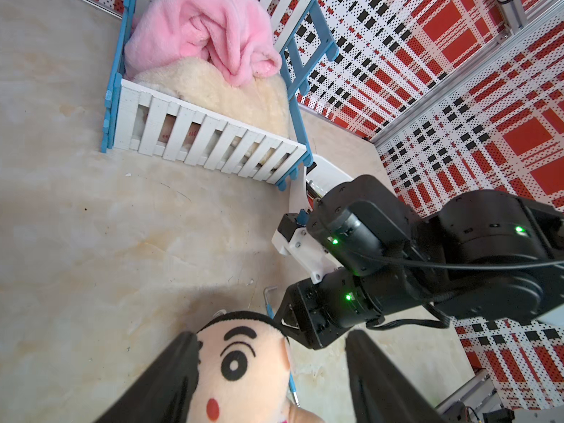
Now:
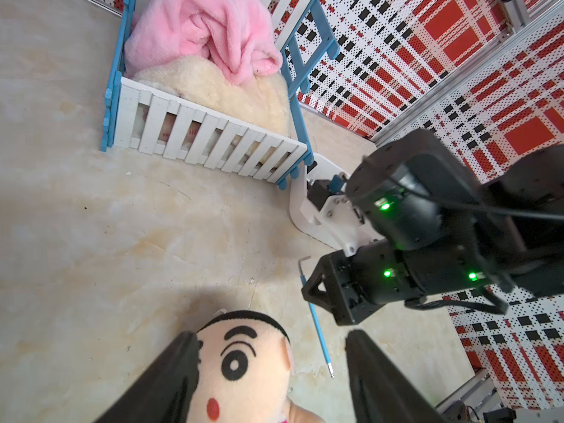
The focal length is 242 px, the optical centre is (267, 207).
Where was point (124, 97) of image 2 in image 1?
[124, 99]
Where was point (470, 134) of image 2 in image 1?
[468, 135]
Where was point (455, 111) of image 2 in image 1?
[453, 112]
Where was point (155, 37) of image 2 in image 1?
[155, 39]
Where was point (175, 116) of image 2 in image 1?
[174, 118]
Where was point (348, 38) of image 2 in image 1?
[347, 40]
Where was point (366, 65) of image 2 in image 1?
[365, 67]
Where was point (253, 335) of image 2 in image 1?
[253, 335]
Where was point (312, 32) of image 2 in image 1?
[311, 34]
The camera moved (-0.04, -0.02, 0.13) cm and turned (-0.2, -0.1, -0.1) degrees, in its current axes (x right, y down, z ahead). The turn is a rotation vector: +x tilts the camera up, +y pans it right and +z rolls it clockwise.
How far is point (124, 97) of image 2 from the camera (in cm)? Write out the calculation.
In image 1: (124, 99)
Lens distortion: small, but non-square pixels can throw off triangulation
Depth ≈ 27.6 cm
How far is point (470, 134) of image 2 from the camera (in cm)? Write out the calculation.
In image 1: (468, 135)
Lens distortion: small
With the camera's turn undone = (468, 135) rotated by (0.2, 0.1, 0.1) degrees = (469, 134)
Shift in x = 469 − 470 = -1 px, too small to triangulate
Depth ≈ 74.0 cm
